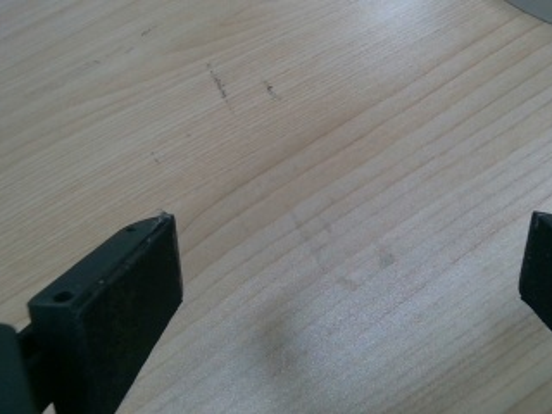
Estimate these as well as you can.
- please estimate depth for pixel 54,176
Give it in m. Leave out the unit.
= 0.197
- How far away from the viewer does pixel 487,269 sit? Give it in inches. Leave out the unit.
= 4.7
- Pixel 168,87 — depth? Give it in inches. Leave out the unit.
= 8.1
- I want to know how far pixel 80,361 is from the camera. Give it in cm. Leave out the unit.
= 6.4
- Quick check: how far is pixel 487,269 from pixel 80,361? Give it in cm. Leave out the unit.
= 11.8
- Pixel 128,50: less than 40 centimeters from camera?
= Yes.
